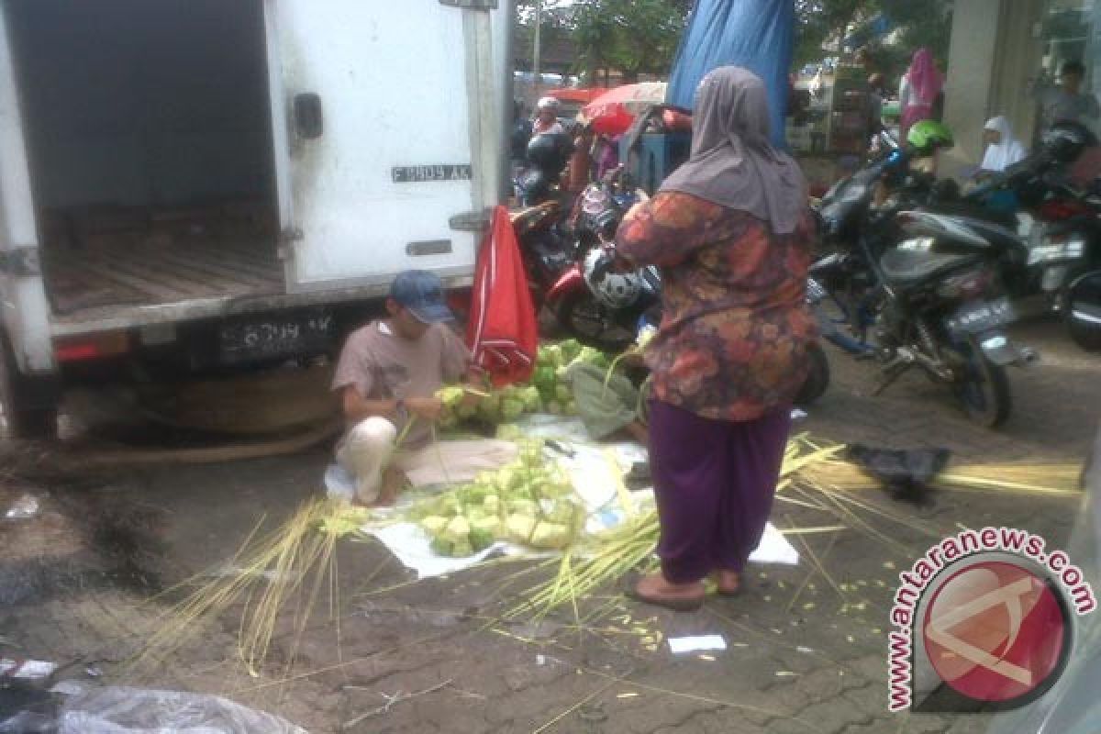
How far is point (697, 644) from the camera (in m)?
3.248
